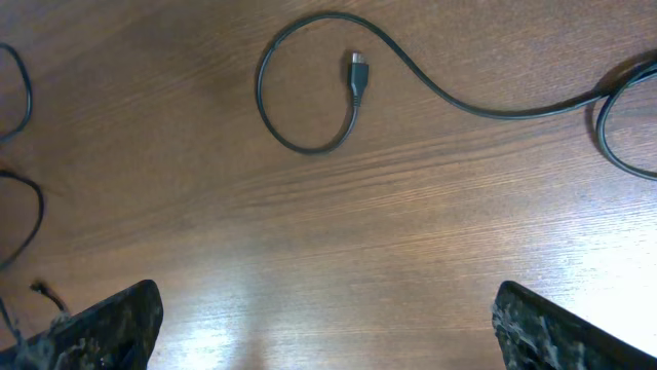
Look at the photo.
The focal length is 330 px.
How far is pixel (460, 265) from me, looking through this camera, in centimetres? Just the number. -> 34.8
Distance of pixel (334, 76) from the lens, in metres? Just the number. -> 0.354
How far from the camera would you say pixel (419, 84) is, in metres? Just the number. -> 0.329
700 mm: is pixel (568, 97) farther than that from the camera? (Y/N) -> N
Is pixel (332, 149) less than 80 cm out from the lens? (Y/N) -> Y
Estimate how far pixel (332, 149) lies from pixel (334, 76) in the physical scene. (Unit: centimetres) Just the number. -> 7.7
